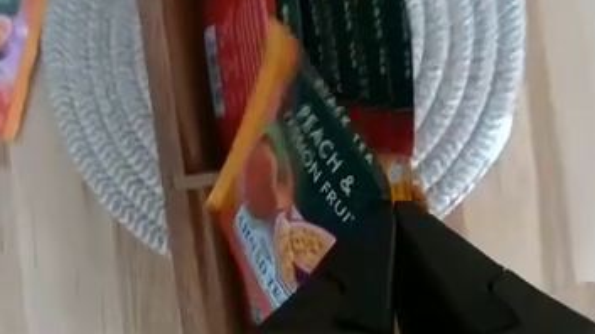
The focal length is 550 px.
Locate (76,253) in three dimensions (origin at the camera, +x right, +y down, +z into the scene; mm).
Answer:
(-94, 37, 248)

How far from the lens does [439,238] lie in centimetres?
8.5

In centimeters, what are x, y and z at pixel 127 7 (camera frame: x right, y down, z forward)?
(-7.0, -6.6, 22.8)

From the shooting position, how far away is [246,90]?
0.562 feet

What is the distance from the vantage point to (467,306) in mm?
64

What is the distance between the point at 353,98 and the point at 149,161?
113 mm

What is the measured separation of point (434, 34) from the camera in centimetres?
20.8

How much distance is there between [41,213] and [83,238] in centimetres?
2.2

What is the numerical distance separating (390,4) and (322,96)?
37mm

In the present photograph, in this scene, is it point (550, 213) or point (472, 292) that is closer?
point (472, 292)

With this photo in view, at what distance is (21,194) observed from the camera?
0.249m

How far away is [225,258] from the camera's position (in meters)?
0.190

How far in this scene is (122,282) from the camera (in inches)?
9.66

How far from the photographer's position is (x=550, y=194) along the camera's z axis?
0.212 meters

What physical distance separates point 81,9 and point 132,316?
0.131m

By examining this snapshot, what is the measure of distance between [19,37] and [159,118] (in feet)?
0.340

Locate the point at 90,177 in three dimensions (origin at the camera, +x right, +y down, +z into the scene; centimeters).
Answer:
(-8.5, 0.4, 23.6)

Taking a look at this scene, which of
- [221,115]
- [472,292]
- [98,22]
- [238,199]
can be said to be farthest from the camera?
[98,22]

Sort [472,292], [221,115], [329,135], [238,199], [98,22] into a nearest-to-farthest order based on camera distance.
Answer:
[472,292]
[329,135]
[238,199]
[221,115]
[98,22]

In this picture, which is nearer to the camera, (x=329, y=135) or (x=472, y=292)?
(x=472, y=292)

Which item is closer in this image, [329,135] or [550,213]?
[329,135]

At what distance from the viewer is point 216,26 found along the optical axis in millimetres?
186
